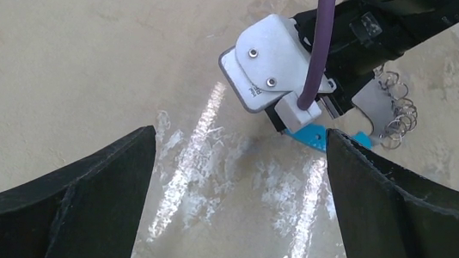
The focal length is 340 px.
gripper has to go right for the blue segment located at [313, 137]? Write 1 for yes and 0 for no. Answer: 1
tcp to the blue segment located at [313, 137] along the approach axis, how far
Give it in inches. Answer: 4.4
